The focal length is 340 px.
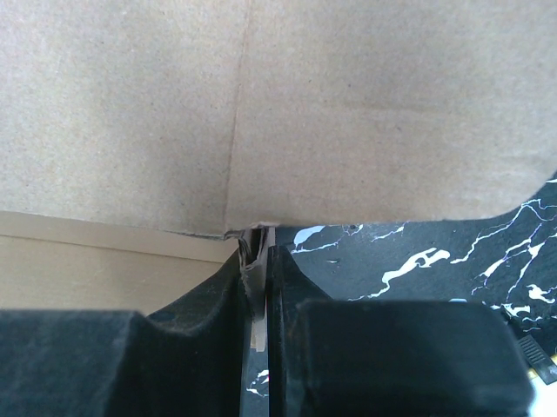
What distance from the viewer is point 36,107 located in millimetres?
147

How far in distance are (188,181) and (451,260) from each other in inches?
7.87

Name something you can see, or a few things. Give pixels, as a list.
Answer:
- paper box (305, 104)

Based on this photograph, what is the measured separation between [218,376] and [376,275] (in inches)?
8.54

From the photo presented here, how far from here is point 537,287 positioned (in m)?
0.251

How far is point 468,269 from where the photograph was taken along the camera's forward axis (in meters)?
0.253

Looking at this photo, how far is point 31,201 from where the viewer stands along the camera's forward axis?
155 mm

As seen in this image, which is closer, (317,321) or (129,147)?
(317,321)

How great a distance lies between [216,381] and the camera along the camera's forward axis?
63 millimetres

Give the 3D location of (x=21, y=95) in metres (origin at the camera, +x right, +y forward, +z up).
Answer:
(-0.111, 0.146, 0.050)

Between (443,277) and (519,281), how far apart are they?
0.180 feet

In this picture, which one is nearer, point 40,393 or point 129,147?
point 40,393

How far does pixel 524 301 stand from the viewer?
25.5cm

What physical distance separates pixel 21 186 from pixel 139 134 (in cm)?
5.8

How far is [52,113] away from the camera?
0.149 metres

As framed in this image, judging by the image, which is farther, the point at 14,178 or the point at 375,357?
the point at 14,178

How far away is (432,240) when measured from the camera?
25.0 cm

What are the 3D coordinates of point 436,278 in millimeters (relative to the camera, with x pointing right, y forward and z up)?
(118, 256, -50)
